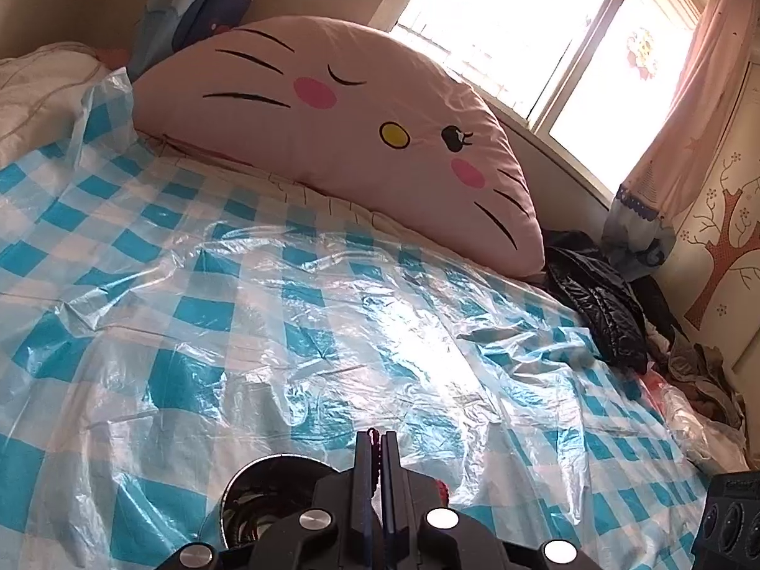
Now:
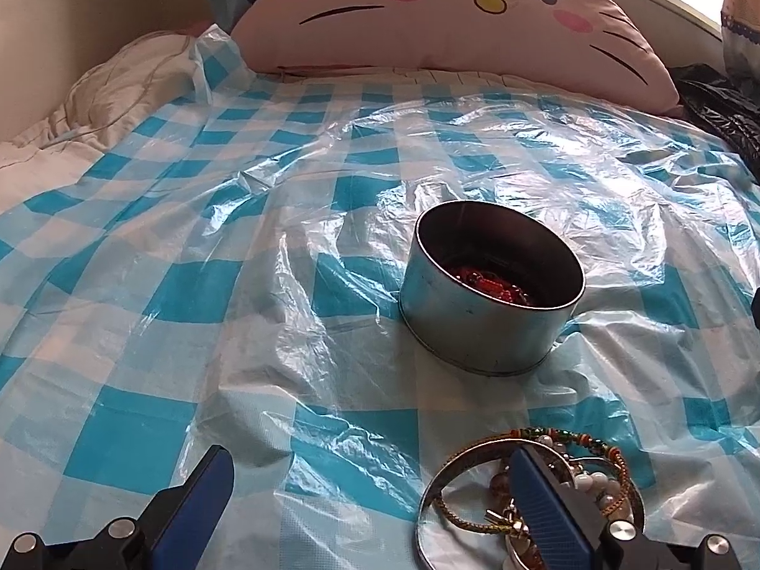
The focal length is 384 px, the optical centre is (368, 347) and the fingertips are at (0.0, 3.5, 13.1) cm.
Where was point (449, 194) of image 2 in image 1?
[271, 403]
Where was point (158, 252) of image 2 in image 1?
out of view
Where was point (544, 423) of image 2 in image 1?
out of view
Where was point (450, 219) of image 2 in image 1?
[259, 474]
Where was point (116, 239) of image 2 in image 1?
out of view
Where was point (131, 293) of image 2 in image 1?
out of view
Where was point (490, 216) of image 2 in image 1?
[303, 469]
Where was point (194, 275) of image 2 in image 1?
out of view
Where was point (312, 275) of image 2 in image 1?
[112, 505]
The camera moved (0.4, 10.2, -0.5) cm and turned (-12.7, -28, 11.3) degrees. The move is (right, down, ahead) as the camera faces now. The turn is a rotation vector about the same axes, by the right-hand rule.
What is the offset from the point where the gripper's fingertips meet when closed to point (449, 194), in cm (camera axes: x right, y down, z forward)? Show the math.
In image 1: (271, 403)
Lens distortion: too large to triangulate
Depth ≈ 29.7 cm
Right of the camera ≈ 6.8 cm
Down from the camera ≈ -12.7 cm
Offset = (right, down, depth) - fingertips = (6.8, -12.7, 29.7) - (0.0, 3.5, 13.1) = (6.8, -16.2, 16.6) cm
Between the fingers? no
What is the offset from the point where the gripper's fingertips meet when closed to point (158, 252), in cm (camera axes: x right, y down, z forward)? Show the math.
In image 1: out of view, so can't triangulate
Depth ≈ 24.2 cm
Right of the camera ≈ -15.2 cm
Down from the camera ≈ -6.8 cm
Offset = (right, down, depth) - fingertips = (-15.2, -6.8, 24.2) - (0.0, 3.5, 13.1) = (-15.2, -10.3, 11.1) cm
Between the fingers? no
